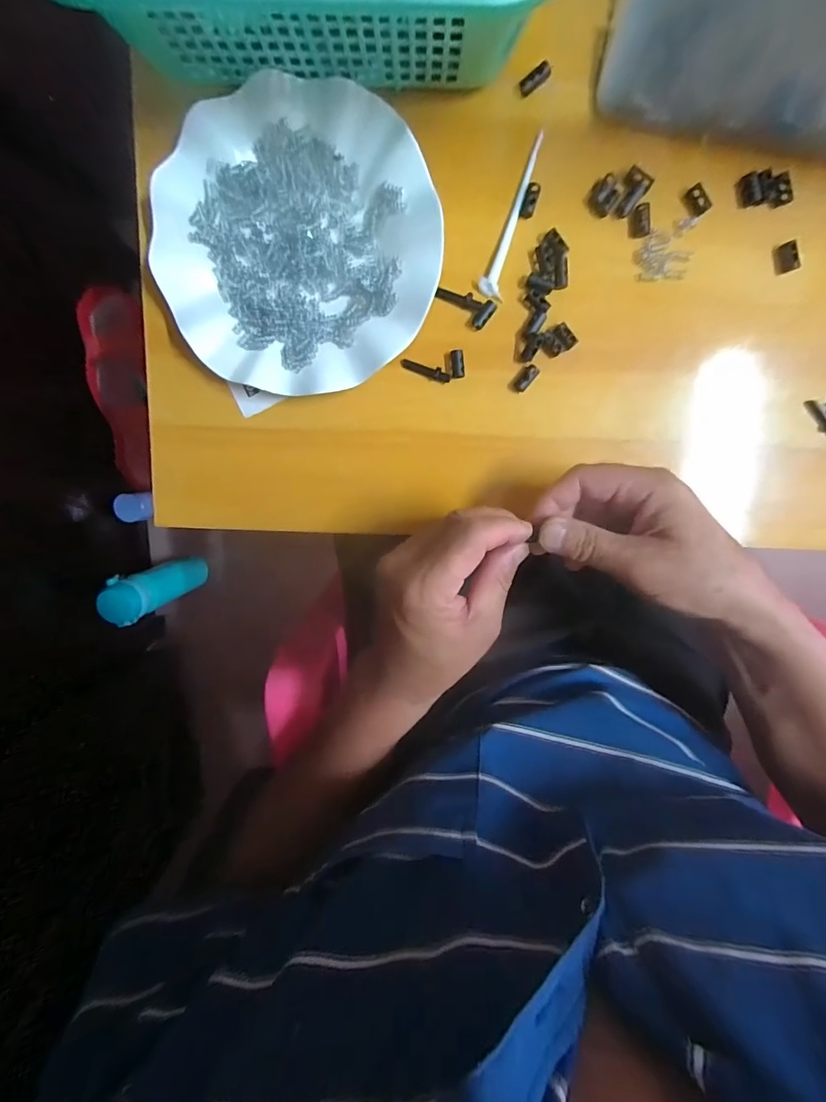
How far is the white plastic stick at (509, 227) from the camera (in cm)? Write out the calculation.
Edges: (540, 129), (494, 301)
Real size ≈ 12.0 cm
Size in pixels = √((540 − 494)² + (301 − 129)²) = 178 px
Focal length ≈ 470 px
Distance from the camera = focal length × real size / size in pixels = 470 × 12.0 / 178 = 31.7 cm
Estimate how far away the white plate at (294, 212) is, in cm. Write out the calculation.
Edges: (282, 71), (282, 397)
Real size ≈ 21.6 cm
Size in pixels = 397 − 71 = 326 px
Distance from the camera = focal length × real size / size in pixels = 470 × 21.6 / 326 = 31.1 cm
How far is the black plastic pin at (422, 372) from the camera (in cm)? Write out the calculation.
Edges: (400, 365), (450, 377)
Real size ≈ 3.6 cm
Size in pixels = √((450 − 400)² + (377 − 365)²) = 51 px
Distance from the camera = focal length × real size / size in pixels = 470 × 3.6 / 51 = 33.2 cm
